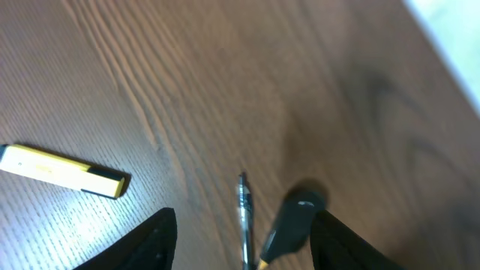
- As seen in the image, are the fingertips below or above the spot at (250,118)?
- Below.
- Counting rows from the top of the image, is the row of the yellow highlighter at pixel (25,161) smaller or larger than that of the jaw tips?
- Smaller.
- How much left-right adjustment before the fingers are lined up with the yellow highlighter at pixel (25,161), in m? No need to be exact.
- Left by 0.20 m.
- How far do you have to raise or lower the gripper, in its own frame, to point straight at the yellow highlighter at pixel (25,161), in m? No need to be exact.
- Down by 0.05 m.
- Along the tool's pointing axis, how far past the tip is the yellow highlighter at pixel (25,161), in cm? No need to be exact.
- ~12 cm.
